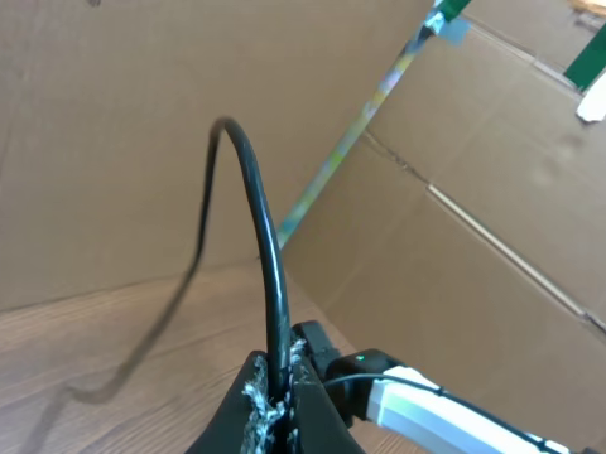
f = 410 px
Query: Depth order question: does the spot at (331, 317) come after the spot at (269, 177) going away from the camera? Format: JSON
Result: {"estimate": true}
Query: How far is it from the spot at (66, 22) over to the spot at (269, 177) in mm? Format: JSON
Result: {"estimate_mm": 524}
Query: From where this photo was taken, how far away is the spot at (142, 240) in mm? Format: JSON
Result: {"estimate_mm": 758}
Query: Give me the range from the camera to the spot at (575, 158). Measure in mm. Format: JSON
Result: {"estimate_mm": 752}
